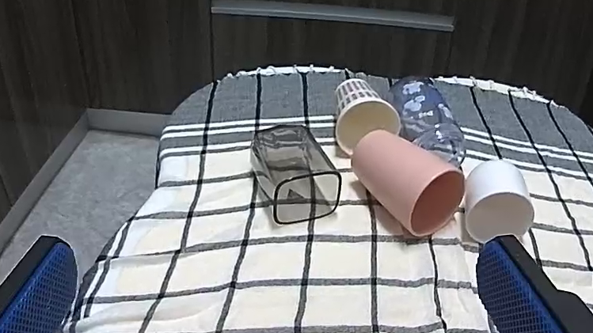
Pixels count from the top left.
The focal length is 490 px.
to get centred horizontally in the frame, the pink cup seen at (411, 180) needs to go left.
As the camera sees it, getting the pink cup seen at (411, 180) to the white cup seen at (499, 206) takes a move of 8.3 centimetres right, 2.5 centimetres down and 1.3 centimetres back.
